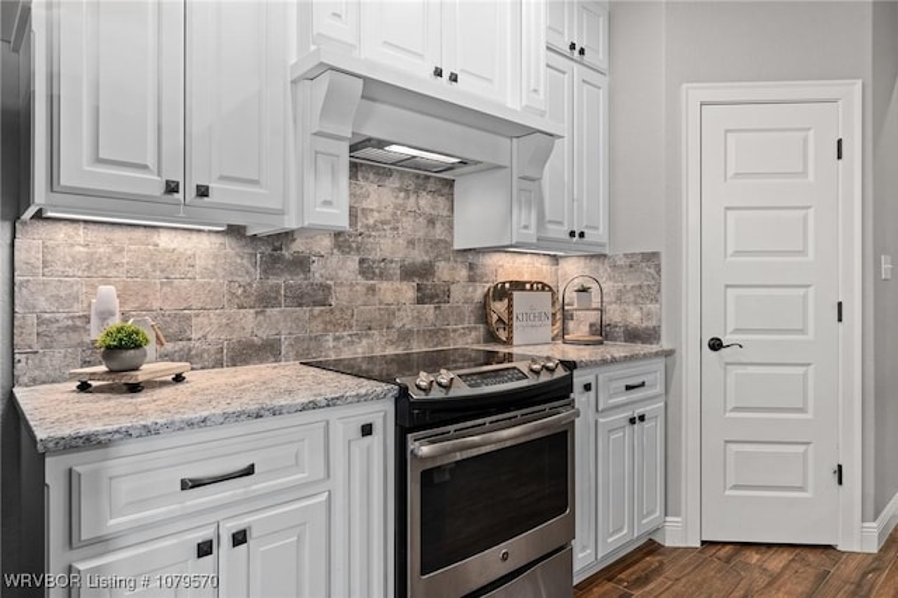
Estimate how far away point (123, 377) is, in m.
1.65
